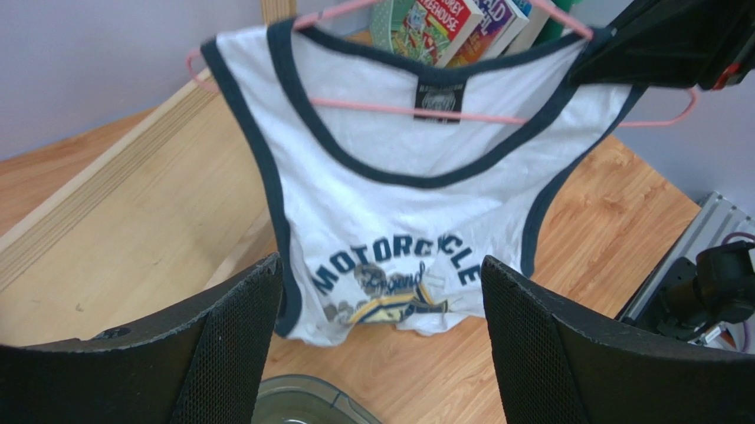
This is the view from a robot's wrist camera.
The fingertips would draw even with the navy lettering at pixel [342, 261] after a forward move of 12.7 cm.
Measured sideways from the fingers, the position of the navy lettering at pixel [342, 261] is 4.0 cm left.
